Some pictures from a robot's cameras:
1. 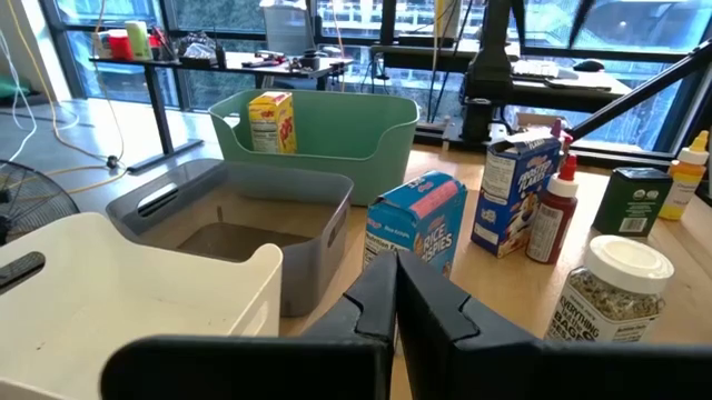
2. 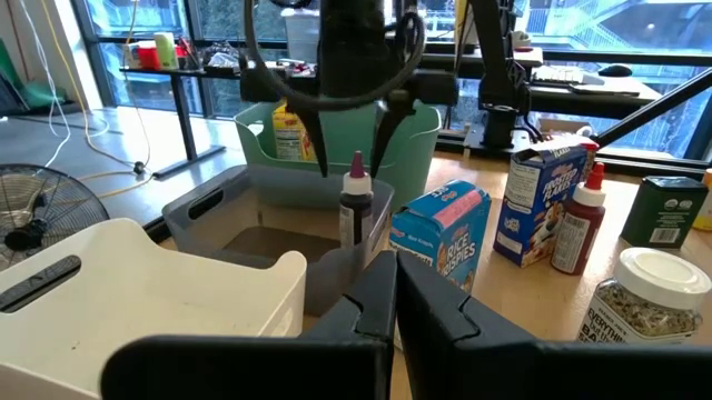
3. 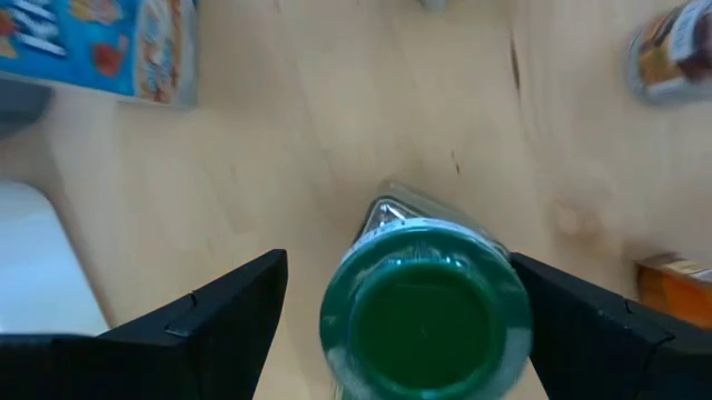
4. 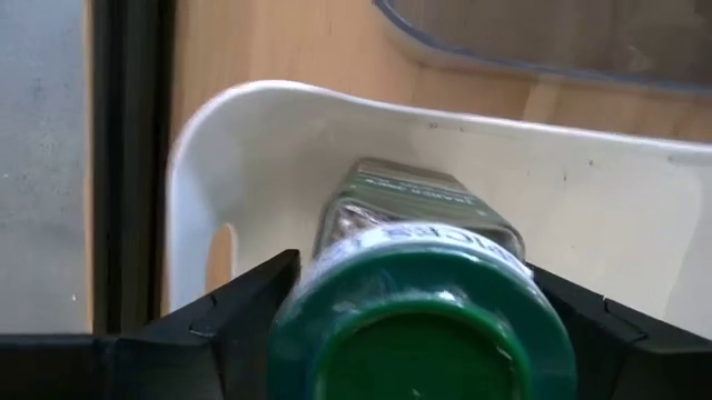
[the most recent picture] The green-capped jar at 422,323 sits 2.1 in from the gripper's fingertips.
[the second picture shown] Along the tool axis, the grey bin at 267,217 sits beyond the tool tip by 12.9 in.
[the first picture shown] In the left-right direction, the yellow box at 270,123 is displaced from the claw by 5.2 in left.
